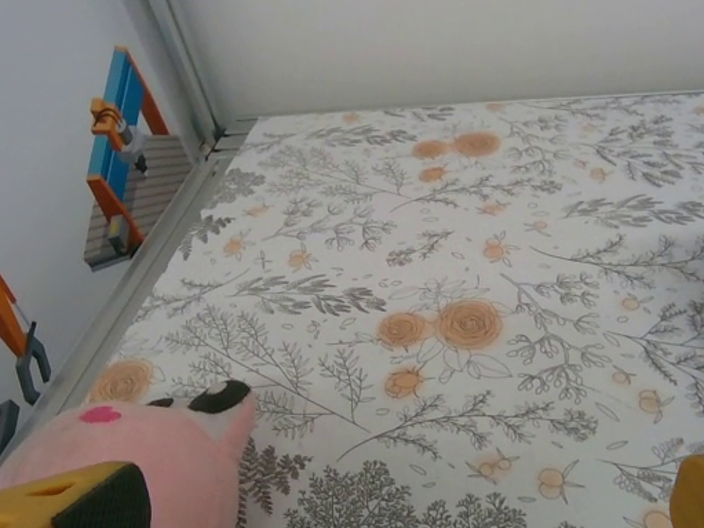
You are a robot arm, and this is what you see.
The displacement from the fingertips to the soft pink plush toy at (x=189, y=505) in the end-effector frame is seventy-nine millimetres left, eighty-eight millimetres down and seventy-five millimetres forward.
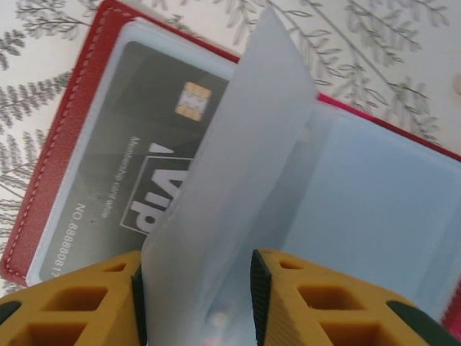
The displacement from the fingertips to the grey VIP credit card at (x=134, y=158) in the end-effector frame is twenty-three millimetres left, twenty-one millimetres up and twenty-seven millimetres forward.
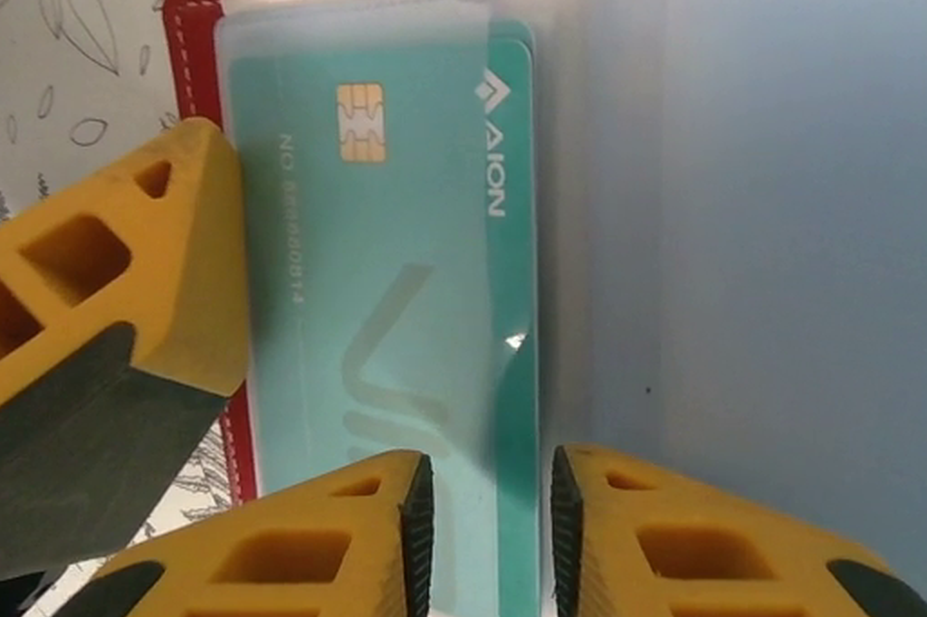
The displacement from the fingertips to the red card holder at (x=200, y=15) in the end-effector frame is forty-nine millimetres left, fifty millimetres up and fifty-four millimetres forward.
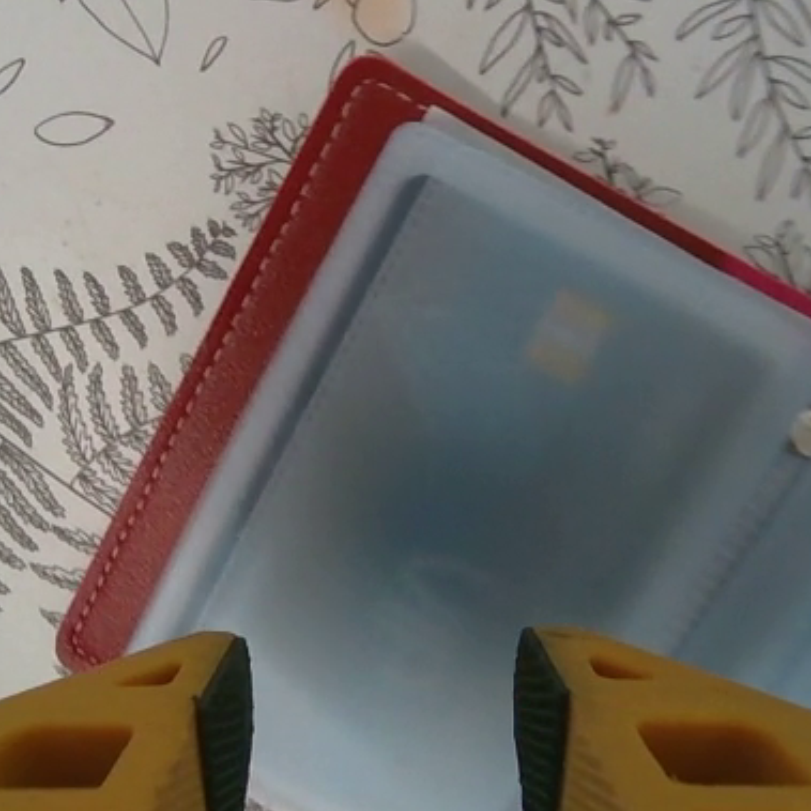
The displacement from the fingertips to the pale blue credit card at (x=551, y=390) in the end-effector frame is twenty-three millimetres right, eighteen millimetres up and thirty-three millimetres forward.
